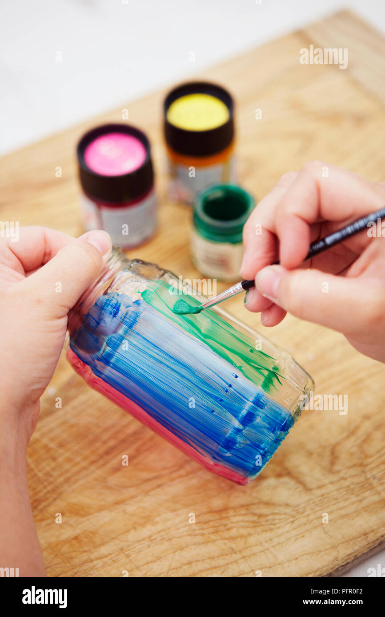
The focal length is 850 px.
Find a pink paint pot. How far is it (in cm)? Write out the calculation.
Location: (118, 183)
Edge pixels: (107, 124), (129, 247)
Span in the image = √((129 - 107)² + (247 - 124)²) = 125 px
Physical span ≈ 7.2 cm
Distance from the camera = focal length × physical span / span in the image = 850 × 7.2 / 125 = 49.0 cm
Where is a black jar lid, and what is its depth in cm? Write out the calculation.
Location: (115, 182)
Edge pixels: (94, 128), (130, 200)
Span in the image = √((130 - 94)² + (200 - 128)²) = 80 px
Physical span ≈ 4.5 cm
Distance from the camera = focal length × physical span / span in the image = 850 × 4.5 / 80 = 47.8 cm
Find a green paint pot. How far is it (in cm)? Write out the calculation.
Location: (220, 230)
Edge pixels: (214, 277), (226, 184)
Span in the image = √((226 - 214)² + (277 - 184)²) = 94 px
Physical span ≈ 5.2 cm
Distance from the camera = focal length × physical span / span in the image = 850 × 5.2 / 94 = 47.0 cm
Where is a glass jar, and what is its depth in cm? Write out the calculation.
Location: (186, 369)
Edge pixels: (82, 295), (282, 438)
Span in the image = √((282 - 82)² + (438 - 295)²) = 246 px
Physical span ≈ 11.3 cm
Distance from the camera = focal length × physical span / span in the image = 850 × 11.3 / 246 = 39.0 cm
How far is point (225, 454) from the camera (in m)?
0.389
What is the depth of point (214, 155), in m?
0.486
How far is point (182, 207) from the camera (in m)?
0.528
